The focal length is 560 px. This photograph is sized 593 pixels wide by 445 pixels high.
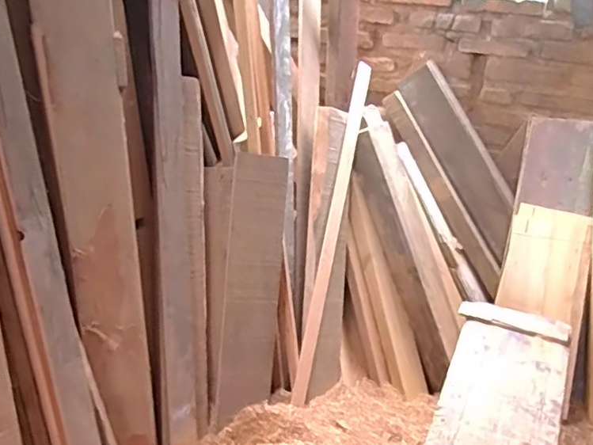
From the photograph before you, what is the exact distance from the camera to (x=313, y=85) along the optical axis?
1378 mm

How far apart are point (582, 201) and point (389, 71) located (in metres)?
0.637

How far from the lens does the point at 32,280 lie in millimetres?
848

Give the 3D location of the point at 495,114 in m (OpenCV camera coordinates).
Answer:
(0.561, -0.305, 1.574)

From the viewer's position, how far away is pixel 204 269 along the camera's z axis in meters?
1.123

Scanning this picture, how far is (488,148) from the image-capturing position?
162.0cm

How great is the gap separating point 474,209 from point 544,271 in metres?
0.265

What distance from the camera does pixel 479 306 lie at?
3.598ft

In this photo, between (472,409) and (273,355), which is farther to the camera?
(273,355)

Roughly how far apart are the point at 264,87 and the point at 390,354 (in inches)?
29.10

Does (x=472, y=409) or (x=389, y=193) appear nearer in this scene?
(x=472, y=409)

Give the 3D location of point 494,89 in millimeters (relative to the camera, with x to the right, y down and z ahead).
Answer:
(550, -369, 1551)

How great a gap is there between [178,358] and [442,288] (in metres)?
0.769

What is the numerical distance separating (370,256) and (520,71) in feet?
2.106

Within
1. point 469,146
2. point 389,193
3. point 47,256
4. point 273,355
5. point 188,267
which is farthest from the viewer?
point 469,146

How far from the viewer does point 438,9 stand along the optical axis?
148.5 cm

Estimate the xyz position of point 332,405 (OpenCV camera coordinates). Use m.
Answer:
(0.085, 0.429, 1.313)

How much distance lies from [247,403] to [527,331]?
0.582 m

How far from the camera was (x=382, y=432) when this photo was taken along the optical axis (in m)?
1.292

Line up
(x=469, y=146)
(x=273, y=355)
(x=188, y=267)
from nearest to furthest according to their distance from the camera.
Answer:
1. (x=188, y=267)
2. (x=273, y=355)
3. (x=469, y=146)

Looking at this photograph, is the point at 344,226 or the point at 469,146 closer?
the point at 344,226

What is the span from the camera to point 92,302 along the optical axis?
947 mm

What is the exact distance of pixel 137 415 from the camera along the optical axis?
102.3 centimetres
